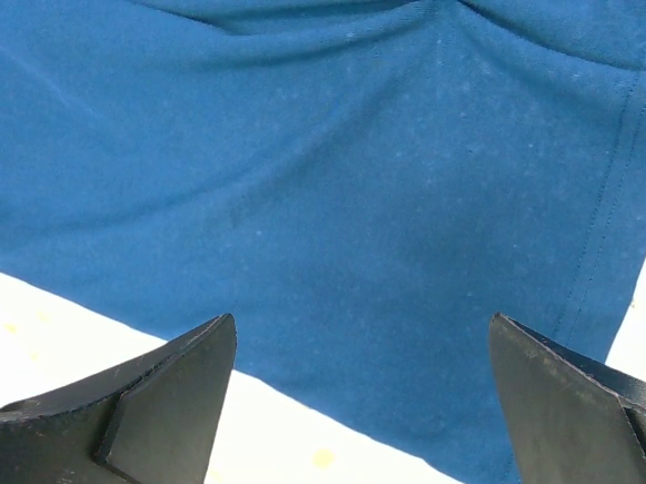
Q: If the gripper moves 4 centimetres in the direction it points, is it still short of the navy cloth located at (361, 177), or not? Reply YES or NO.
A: YES.
